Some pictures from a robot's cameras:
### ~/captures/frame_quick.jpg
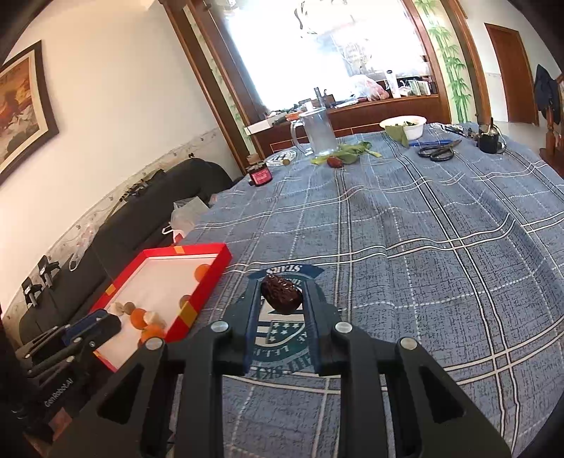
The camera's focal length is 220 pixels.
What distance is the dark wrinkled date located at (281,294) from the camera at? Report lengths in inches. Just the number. 4.6
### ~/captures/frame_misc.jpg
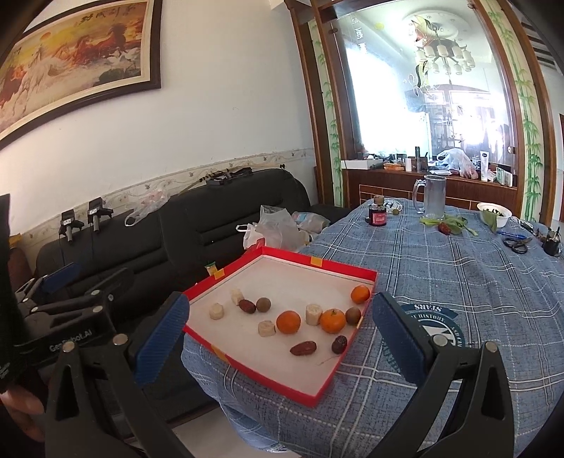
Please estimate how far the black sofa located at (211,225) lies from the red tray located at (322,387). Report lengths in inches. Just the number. 42.2
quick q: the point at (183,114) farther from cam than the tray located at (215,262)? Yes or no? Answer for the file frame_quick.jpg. yes
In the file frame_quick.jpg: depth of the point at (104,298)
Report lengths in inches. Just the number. 12.8
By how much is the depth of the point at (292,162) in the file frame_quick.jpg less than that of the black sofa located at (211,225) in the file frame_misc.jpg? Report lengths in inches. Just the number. 18.1
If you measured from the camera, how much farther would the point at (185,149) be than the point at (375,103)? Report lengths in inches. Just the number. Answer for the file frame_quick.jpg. 25.7
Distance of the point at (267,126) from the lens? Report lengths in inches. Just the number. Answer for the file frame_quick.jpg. 47.7
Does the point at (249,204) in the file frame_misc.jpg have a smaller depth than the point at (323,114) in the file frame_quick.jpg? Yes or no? no
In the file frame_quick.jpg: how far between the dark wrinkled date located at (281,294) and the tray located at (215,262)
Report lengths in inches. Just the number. 8.7
